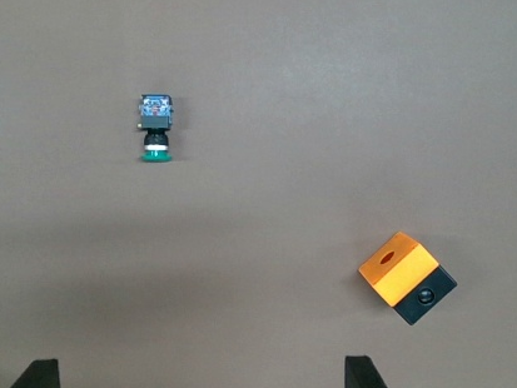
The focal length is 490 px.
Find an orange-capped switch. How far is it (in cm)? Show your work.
Position in the image: (402, 272)
Edge pixels: (381, 248), (432, 305)
Apparent size = sqrt((432 - 381)^2 + (305 - 248)^2) = 76 px
Real size ≈ 8.7 cm
Distance from the camera = focal length * real size / apparent size = 490 * 8.7 / 76 = 56.1 cm
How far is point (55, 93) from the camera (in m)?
0.595
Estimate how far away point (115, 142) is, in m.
0.600
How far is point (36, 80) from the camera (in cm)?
59.3
